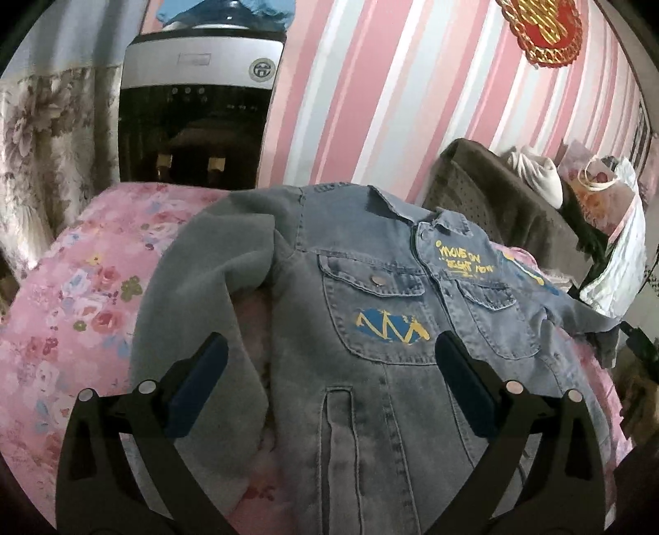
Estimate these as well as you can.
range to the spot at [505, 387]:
0.061 m
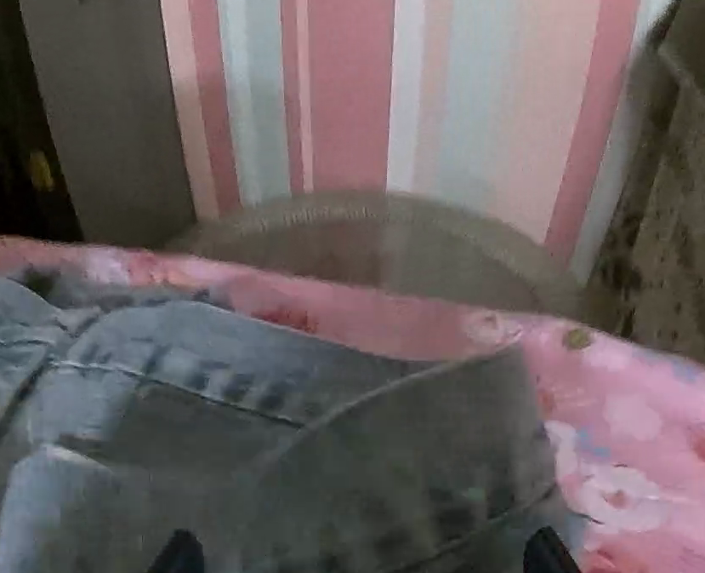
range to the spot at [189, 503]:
0.145 m
